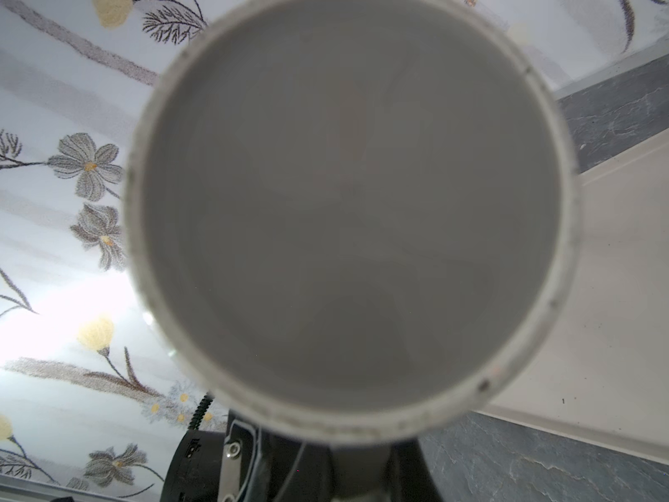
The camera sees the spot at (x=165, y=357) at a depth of 24 in.
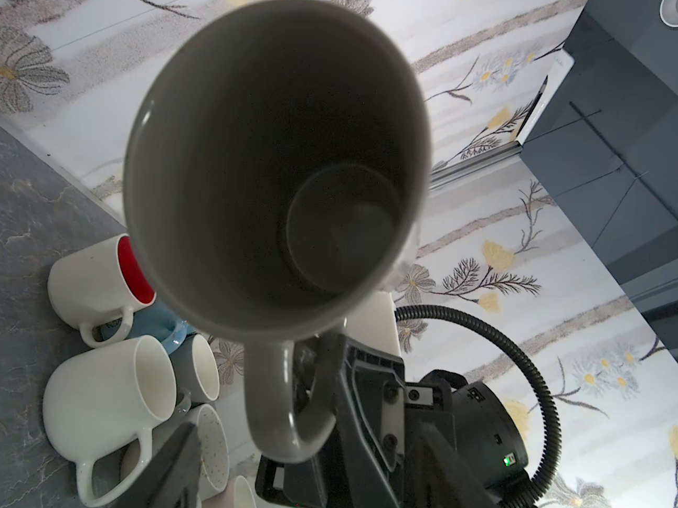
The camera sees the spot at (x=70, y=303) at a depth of 14 in.
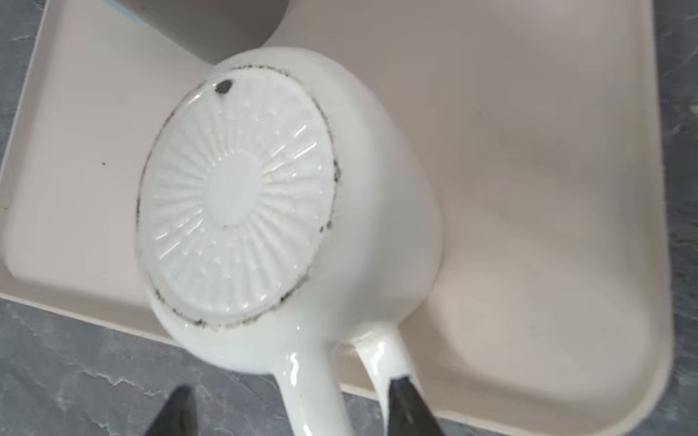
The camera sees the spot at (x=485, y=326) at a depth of 8 in.
